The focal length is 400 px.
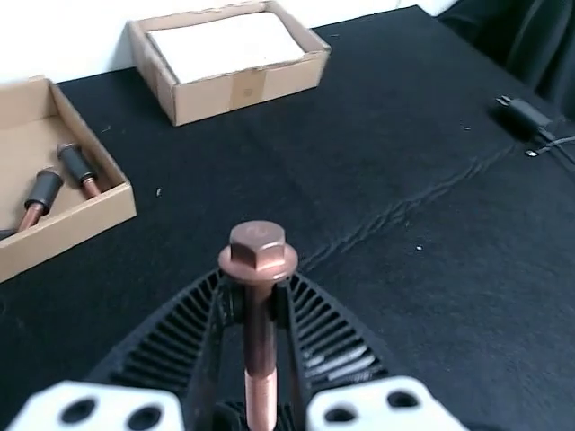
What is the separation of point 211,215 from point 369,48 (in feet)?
1.125

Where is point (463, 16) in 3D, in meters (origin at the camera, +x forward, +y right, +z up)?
(0.663, 0.287, 0.323)

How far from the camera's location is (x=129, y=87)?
412 millimetres

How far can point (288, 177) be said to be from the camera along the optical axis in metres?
0.385

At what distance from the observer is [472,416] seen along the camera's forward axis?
29.3cm

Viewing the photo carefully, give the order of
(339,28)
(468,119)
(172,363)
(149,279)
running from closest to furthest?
1. (172,363)
2. (149,279)
3. (468,119)
4. (339,28)

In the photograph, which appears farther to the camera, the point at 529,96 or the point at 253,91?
the point at 529,96

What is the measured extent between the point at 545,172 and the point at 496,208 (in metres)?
0.100

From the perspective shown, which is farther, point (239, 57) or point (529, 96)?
point (529, 96)

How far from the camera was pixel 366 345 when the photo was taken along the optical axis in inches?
3.60

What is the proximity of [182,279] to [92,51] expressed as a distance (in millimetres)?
249

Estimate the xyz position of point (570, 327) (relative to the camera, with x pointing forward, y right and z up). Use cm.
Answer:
(34.8, 24.3, -9.6)

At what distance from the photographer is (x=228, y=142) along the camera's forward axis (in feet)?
1.298

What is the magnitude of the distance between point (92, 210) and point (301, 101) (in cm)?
25.6

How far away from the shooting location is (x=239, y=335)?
0.975 ft

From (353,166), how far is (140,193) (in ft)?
0.671

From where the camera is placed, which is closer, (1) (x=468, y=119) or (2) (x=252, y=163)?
(2) (x=252, y=163)

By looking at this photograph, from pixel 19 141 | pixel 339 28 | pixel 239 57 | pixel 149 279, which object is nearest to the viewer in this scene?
pixel 149 279

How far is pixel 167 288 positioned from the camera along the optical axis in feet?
0.994

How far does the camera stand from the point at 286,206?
366 mm

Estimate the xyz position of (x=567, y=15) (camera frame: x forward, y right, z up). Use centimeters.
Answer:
(55.3, 38.6, 27.5)

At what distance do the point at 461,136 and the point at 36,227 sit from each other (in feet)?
1.403

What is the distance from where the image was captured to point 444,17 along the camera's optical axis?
687 millimetres
